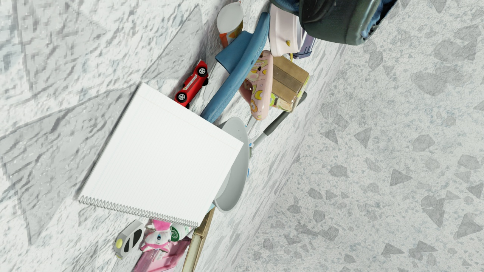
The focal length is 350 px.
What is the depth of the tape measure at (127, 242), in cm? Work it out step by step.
Edges: (143, 223), (115, 254)
Physical size across the line of sight ≈ 7.6 cm
Size in pixels = √((143 − 115)² + (254 − 223)²) = 42 px
Distance = focal length × physical size / size in pixels = 350 × 7.6 / 42 = 63.3 cm
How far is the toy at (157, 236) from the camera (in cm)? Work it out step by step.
Edges: (154, 219), (154, 249)
Physical size across the line of sight ≈ 6.4 cm
Size in pixels = 249 − 219 = 30 px
Distance = focal length × physical size / size in pixels = 350 × 6.4 / 30 = 74.7 cm
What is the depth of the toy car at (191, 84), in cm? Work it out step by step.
Edges: (206, 64), (178, 103)
Physical size across the line of sight ≈ 7.9 cm
Size in pixels = √((206 − 178)² + (103 − 64)²) = 48 px
Distance = focal length × physical size / size in pixels = 350 × 7.9 / 48 = 57.6 cm
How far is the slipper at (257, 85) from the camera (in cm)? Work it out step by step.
Edges: (266, 49), (256, 119)
Physical size across the line of sight ≈ 15.4 cm
Size in pixels = √((266 − 256)² + (119 − 49)²) = 71 px
Distance = focal length × physical size / size in pixels = 350 × 15.4 / 71 = 75.9 cm
